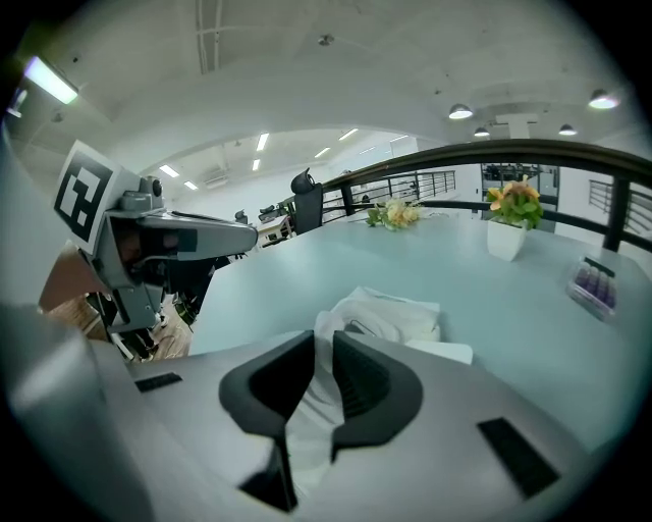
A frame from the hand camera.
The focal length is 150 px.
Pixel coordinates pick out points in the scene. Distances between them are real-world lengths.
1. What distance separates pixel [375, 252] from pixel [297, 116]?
2.993 m
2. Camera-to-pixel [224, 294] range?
0.349 m
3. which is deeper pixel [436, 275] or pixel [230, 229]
pixel [436, 275]
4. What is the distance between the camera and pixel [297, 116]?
2.049 m
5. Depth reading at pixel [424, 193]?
4.087 m
